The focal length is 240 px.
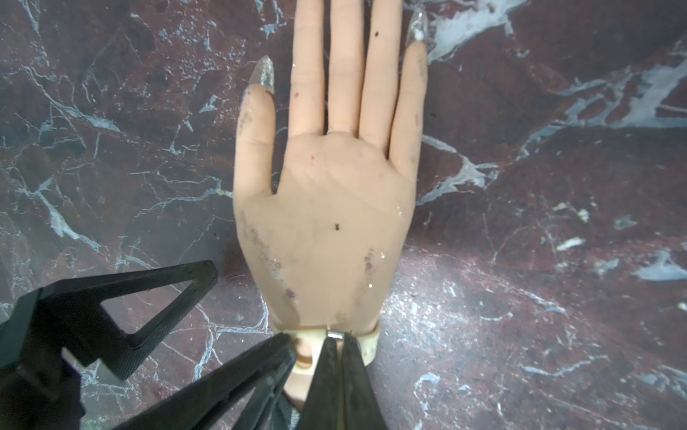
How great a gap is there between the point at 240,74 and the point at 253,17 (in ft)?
0.10

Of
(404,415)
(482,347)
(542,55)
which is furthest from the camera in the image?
(404,415)

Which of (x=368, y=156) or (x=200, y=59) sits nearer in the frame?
(x=368, y=156)

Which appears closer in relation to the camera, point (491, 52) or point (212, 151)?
point (491, 52)

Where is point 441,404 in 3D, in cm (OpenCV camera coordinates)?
(6.4, 11.1, 14.9)

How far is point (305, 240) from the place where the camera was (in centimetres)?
11.2

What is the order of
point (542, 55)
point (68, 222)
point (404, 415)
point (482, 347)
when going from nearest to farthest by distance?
point (542, 55) < point (482, 347) < point (404, 415) < point (68, 222)

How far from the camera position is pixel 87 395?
26.0cm

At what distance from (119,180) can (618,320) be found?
0.33m

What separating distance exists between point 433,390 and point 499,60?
0.17 meters

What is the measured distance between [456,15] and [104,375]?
0.40 meters

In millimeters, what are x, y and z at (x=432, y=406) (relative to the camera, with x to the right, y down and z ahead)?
(59, 114, 151)

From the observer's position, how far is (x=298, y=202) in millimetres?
114

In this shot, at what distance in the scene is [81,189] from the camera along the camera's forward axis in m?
0.21

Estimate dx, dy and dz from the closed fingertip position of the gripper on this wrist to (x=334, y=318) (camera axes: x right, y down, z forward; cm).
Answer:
(-0.2, -0.5, 1.5)

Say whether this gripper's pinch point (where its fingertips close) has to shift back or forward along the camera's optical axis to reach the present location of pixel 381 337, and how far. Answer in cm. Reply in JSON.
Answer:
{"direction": "forward", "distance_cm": 5.8}

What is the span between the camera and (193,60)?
16.0 cm

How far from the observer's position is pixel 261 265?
0.364 ft

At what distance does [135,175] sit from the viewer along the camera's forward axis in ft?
0.62

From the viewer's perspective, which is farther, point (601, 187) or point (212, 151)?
point (212, 151)

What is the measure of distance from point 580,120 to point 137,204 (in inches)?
11.32

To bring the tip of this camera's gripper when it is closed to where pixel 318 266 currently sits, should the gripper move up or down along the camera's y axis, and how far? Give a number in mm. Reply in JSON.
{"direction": "up", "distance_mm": 27}

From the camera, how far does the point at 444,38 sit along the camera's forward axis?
11.9cm

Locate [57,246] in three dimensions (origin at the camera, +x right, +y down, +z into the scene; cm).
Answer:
(-27.2, 3.2, 23.3)

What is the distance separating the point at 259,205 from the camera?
111mm

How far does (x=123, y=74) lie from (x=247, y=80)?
107mm

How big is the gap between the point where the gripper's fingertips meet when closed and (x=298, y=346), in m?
0.03
